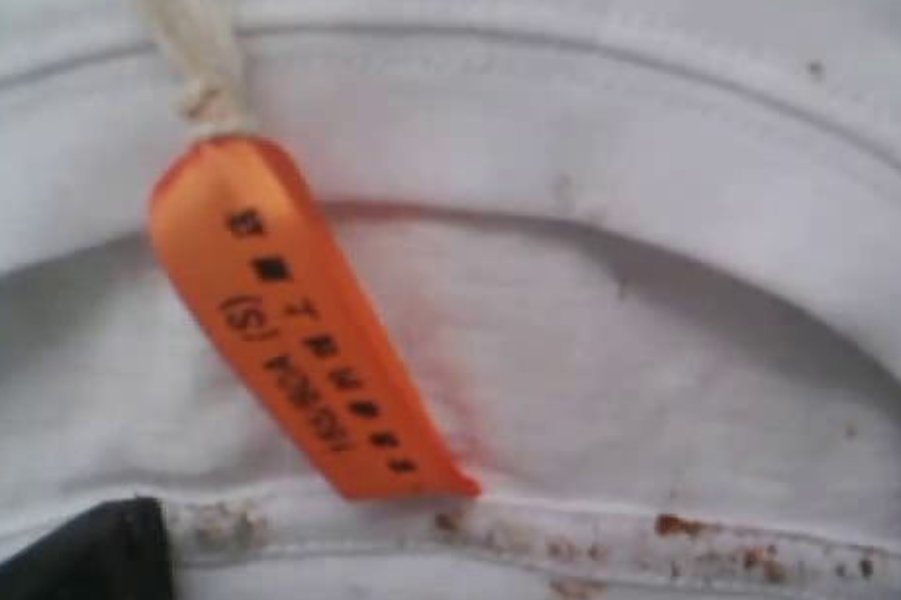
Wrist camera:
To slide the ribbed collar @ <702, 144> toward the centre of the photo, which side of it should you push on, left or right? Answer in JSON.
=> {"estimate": "right"}
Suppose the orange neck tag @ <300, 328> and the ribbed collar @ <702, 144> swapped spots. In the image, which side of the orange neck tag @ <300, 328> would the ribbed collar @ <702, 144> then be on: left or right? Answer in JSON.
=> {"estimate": "left"}
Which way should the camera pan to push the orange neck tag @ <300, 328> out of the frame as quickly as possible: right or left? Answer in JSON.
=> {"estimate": "right"}
